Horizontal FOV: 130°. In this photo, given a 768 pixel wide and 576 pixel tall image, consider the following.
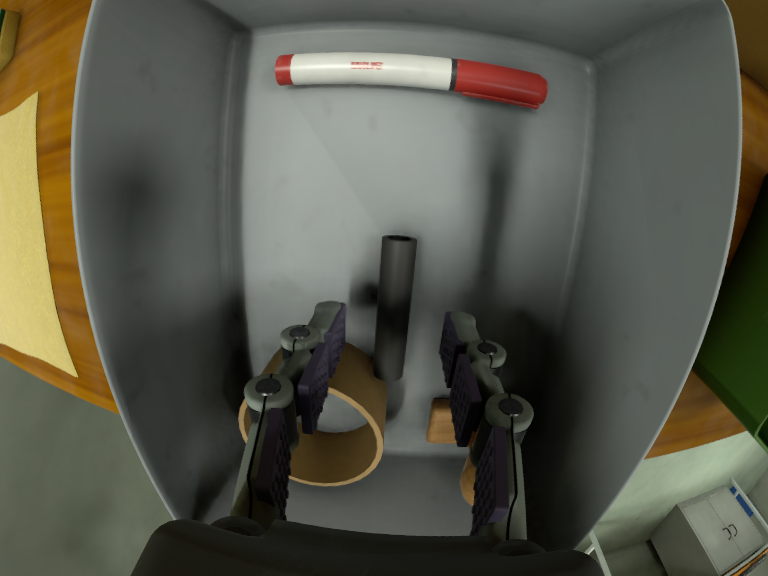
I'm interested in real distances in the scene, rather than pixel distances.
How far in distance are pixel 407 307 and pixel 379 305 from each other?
15 mm

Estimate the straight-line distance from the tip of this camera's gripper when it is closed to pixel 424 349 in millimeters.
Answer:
68

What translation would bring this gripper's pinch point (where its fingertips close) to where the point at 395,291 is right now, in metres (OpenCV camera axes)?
(0.002, -0.024, 0.032)

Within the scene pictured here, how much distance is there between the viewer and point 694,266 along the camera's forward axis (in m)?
0.09

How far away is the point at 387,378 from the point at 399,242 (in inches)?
3.05

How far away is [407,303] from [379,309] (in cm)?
1.5

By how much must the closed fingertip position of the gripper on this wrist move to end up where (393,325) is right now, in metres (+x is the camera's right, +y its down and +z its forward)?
(0.001, -0.006, 0.038)

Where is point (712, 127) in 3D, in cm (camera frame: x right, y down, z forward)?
(11.7, -5.7, 7.0)

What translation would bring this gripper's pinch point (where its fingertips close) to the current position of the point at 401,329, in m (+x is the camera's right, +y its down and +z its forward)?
(0.006, -0.003, 0.041)

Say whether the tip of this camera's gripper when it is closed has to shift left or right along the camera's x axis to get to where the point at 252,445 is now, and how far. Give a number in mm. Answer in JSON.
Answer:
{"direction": "left", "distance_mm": 38}

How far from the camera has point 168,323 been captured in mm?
140

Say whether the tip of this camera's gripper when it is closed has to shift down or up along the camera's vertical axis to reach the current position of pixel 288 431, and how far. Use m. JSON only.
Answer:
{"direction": "down", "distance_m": 0.018}

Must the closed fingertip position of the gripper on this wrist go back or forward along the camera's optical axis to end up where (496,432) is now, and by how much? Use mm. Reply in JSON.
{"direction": "back", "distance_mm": 56}

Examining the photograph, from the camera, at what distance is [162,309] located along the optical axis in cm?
13.5

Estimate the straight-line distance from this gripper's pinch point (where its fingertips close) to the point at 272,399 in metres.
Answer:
0.06

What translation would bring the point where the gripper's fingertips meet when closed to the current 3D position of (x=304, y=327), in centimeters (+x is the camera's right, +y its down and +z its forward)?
(-3.4, -1.0, -1.2)

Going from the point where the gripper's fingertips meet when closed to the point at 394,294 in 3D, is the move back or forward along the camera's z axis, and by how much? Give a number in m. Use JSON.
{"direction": "forward", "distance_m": 0.033}

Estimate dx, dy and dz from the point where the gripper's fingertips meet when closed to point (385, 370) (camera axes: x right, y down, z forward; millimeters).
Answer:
(-3, 21, 48)

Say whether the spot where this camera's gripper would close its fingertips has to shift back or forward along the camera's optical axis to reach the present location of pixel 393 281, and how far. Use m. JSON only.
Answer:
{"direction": "forward", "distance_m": 0.031}

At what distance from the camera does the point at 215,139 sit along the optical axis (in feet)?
0.52
